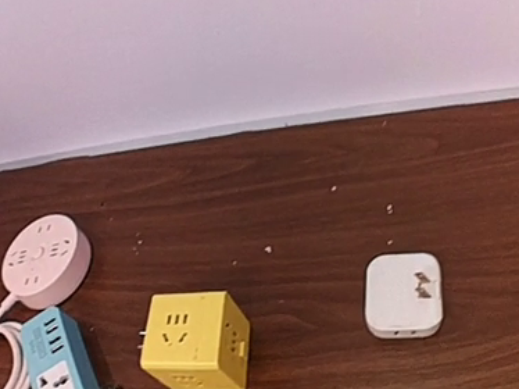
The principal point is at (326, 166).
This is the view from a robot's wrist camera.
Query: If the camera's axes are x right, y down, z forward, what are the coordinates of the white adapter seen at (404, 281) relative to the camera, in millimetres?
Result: (59, 86, 345)
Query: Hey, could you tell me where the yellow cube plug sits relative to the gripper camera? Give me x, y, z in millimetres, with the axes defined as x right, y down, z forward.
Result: (-86, 122, 287)
